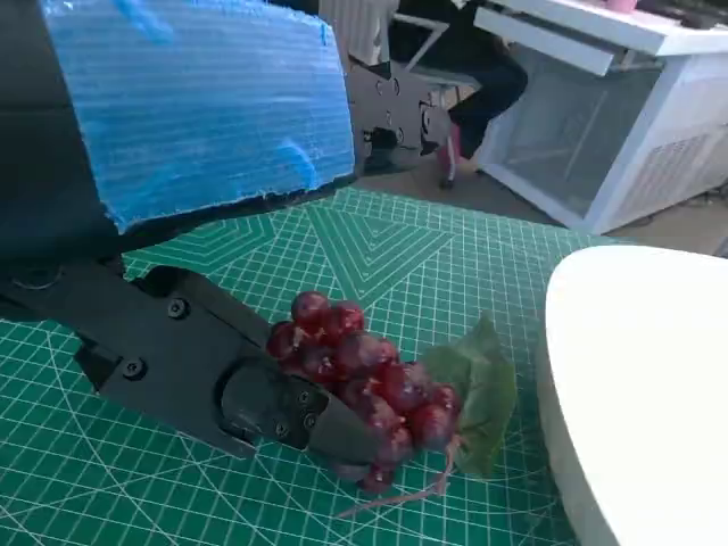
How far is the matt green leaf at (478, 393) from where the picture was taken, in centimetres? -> About 23.0 cm
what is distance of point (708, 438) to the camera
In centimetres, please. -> About 23.5 cm
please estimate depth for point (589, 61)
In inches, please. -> About 47.5 in
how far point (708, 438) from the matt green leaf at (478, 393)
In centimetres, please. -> About 12.7 cm
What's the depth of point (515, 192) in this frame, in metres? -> About 1.856 m
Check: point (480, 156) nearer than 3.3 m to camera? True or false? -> True
